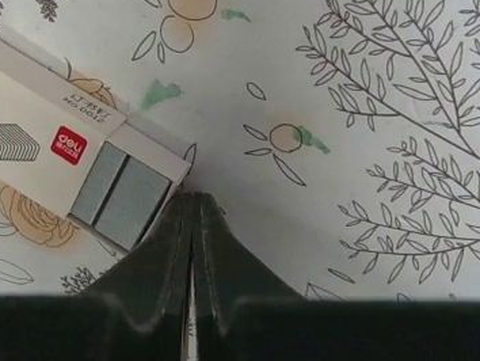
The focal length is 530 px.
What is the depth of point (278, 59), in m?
0.13
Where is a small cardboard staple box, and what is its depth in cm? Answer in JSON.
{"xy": [54, 143], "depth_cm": 14.0}
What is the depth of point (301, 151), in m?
0.14
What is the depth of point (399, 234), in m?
0.14
